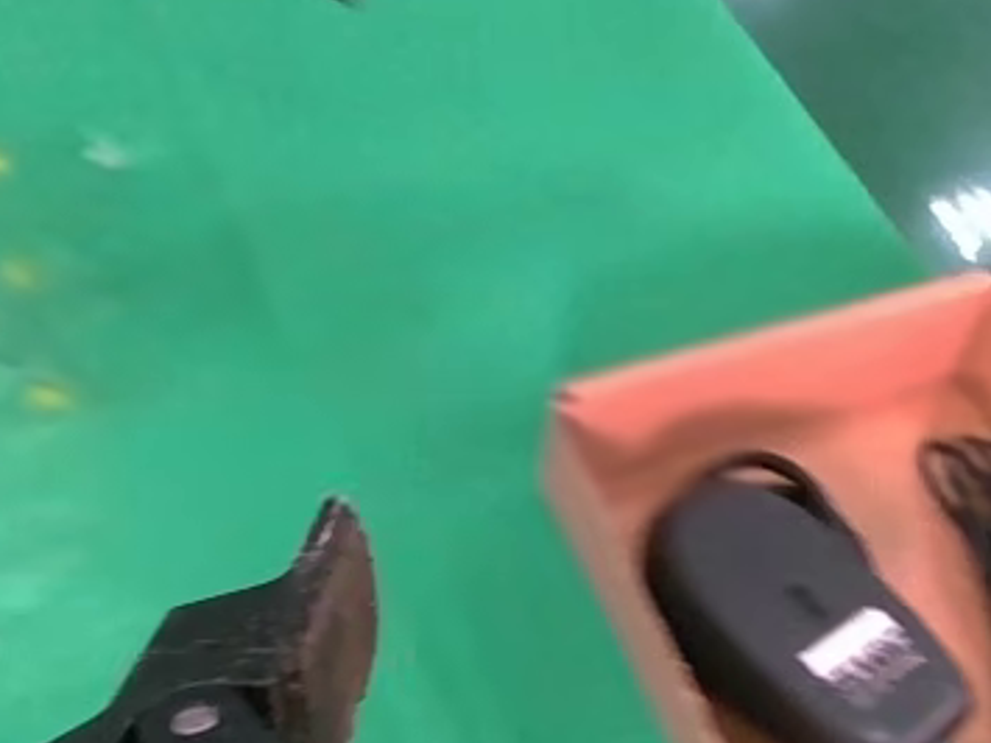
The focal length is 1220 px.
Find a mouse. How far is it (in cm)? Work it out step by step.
Pixel: (805, 627)
Edge pixels: (720, 699), (872, 572)
Apparent span = √((872 − 720)² + (699 − 572)²) = 198 px
True span ≈ 5.6 cm
Distance from the camera = focal length × true span ÷ apparent span = 1220 × 5.6 ÷ 198 = 34.5 cm
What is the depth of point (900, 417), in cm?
45.6
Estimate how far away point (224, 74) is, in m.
0.516
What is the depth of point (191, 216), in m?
0.463
